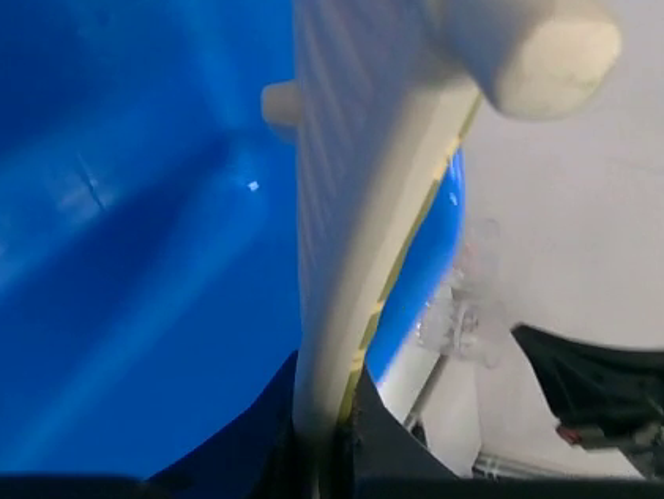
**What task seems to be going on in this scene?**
Moving a pale object over or into something blue

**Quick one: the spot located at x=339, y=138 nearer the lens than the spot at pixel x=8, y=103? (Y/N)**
Y

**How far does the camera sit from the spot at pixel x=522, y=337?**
0.481 metres

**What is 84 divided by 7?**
12

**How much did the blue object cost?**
The photo can't show what the blue object cost.

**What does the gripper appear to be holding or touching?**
A whitish, ridged plastic-looking object

